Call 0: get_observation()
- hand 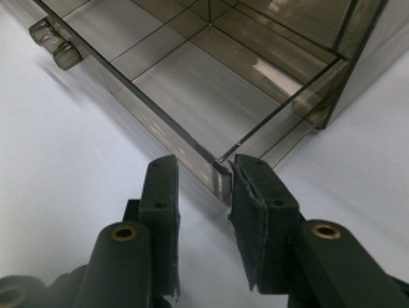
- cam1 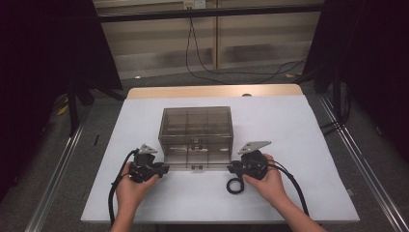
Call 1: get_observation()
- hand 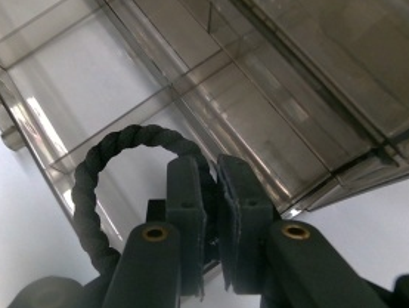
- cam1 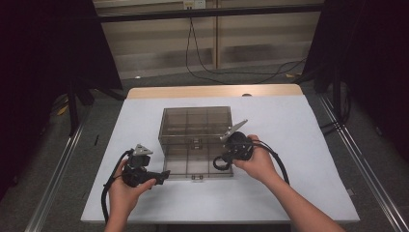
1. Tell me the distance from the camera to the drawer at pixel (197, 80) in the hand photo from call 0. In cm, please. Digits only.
15.8
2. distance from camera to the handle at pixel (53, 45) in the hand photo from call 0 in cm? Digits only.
14.6
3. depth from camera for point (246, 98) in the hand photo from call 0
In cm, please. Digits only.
15.1
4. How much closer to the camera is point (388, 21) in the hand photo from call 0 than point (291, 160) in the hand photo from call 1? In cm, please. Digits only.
5.6
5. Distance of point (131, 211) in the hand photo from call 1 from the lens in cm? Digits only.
14.8
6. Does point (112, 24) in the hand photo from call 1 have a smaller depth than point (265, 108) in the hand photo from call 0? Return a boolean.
False
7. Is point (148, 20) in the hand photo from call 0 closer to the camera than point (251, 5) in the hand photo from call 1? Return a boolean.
False
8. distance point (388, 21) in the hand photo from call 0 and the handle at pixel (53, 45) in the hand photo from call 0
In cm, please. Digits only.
13.4
